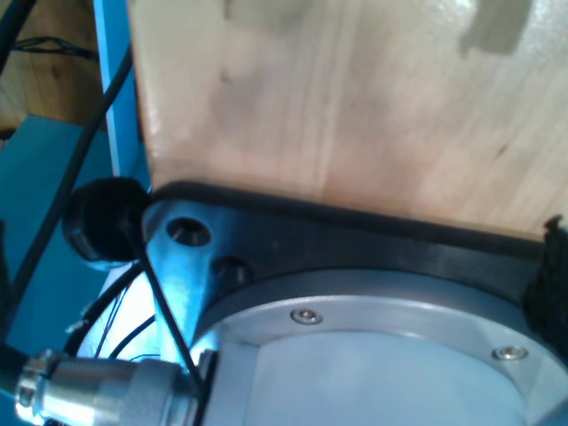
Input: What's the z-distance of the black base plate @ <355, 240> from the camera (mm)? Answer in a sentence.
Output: From the viewpoint of this photo, the black base plate @ <355, 240> is 134 millimetres away.
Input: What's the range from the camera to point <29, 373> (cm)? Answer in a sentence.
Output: The range from the camera to point <29, 373> is 15.4 centimetres.
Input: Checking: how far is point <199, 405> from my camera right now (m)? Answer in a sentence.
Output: The range from the camera to point <199, 405> is 0.148 metres.
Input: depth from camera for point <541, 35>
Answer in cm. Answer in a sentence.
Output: Seen from the camera, point <541, 35> lies at a depth of 9.8 centimetres.
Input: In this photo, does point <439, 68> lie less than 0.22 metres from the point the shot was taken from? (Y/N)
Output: Y.
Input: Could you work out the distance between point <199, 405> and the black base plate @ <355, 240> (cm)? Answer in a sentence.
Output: A straight line from point <199, 405> to the black base plate @ <355, 240> would be 6.2 centimetres long.
